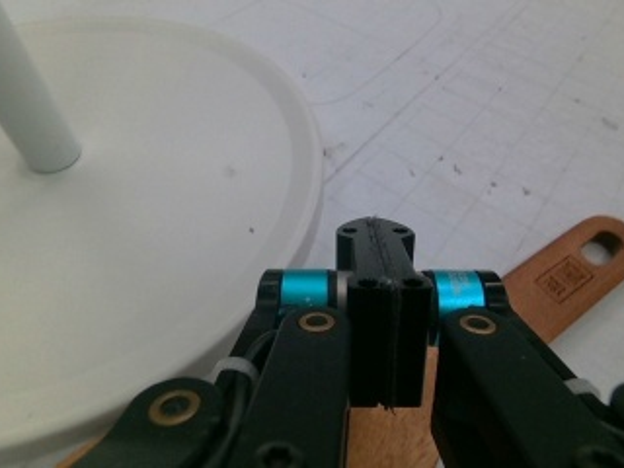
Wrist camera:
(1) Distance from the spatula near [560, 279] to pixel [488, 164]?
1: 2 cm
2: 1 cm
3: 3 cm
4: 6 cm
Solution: 4
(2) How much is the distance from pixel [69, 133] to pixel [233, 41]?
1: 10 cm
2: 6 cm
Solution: 1
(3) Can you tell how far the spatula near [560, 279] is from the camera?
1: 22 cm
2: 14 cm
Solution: 2
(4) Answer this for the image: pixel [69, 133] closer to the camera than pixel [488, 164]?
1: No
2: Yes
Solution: 2
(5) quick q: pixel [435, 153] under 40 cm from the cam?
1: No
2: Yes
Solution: 2
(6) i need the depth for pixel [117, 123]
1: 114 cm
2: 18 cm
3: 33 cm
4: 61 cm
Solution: 2
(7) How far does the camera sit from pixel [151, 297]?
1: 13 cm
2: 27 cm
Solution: 1
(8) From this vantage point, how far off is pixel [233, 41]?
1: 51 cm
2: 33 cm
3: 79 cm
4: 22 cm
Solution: 4
